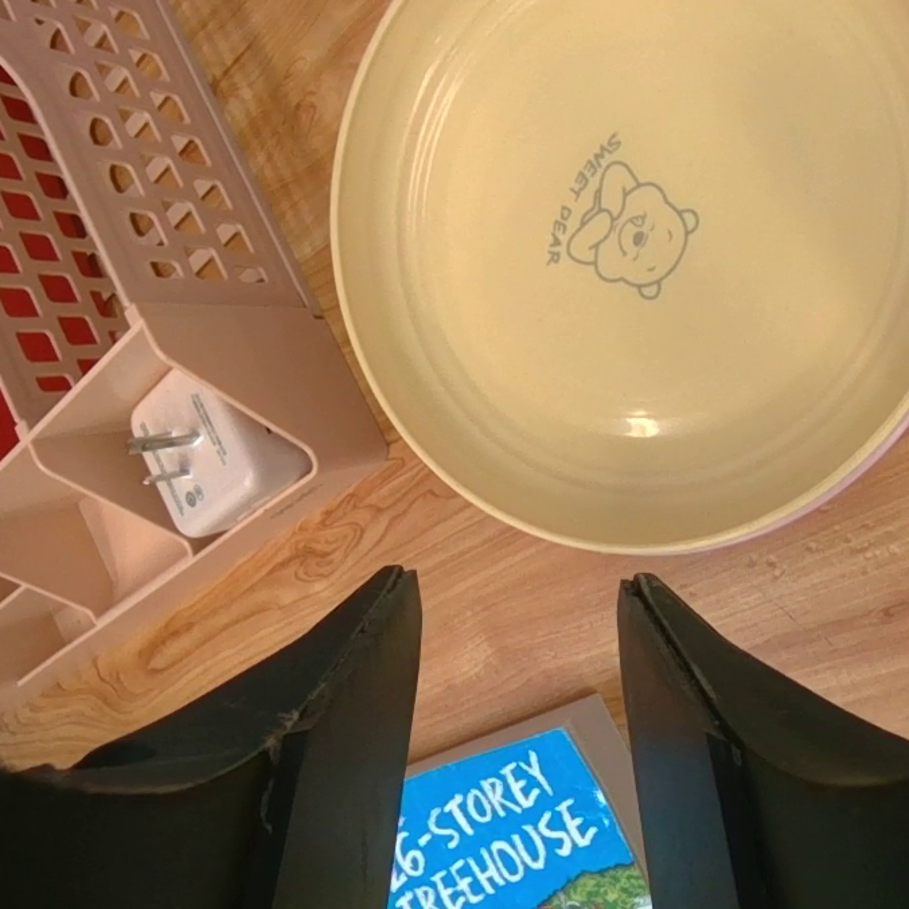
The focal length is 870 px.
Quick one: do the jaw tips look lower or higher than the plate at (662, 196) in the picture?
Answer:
Lower
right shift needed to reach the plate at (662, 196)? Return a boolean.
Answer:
True
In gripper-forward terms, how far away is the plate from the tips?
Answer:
Approximately 15cm
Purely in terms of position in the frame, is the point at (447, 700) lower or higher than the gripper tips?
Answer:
Lower
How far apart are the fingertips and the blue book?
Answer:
Approximately 21cm
